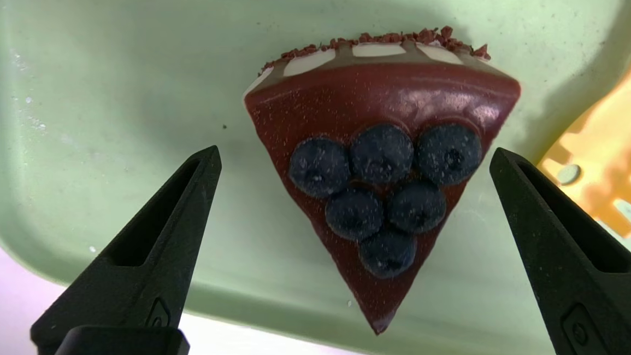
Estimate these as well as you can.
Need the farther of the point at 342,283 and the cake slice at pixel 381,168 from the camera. The point at 342,283
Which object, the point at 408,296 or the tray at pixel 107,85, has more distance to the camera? The point at 408,296
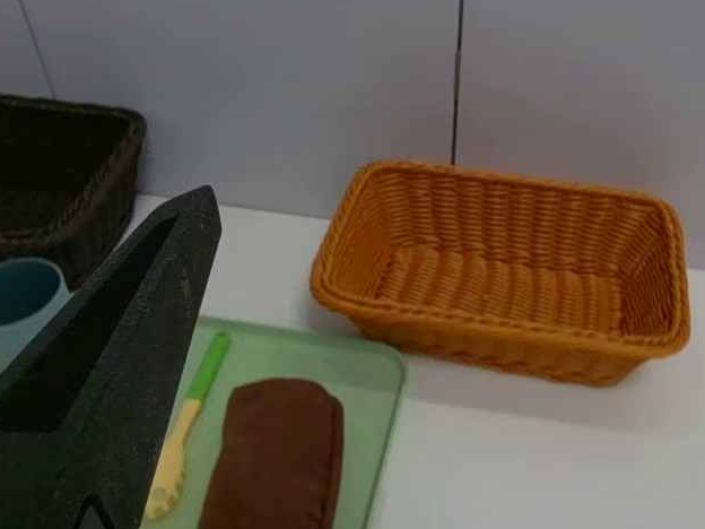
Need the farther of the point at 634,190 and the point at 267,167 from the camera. The point at 267,167
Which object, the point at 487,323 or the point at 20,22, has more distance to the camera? The point at 20,22
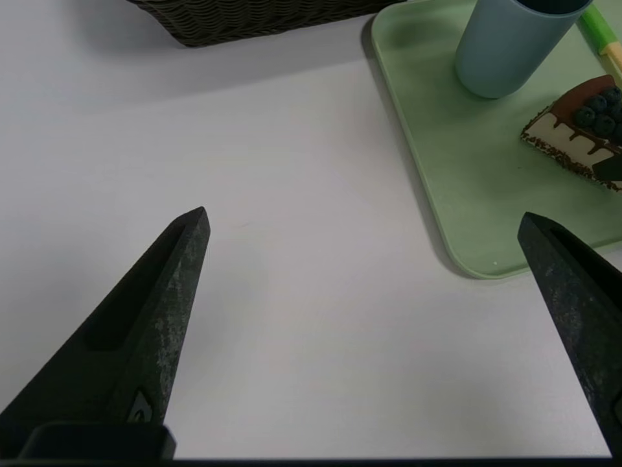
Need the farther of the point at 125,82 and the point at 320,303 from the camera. The point at 125,82
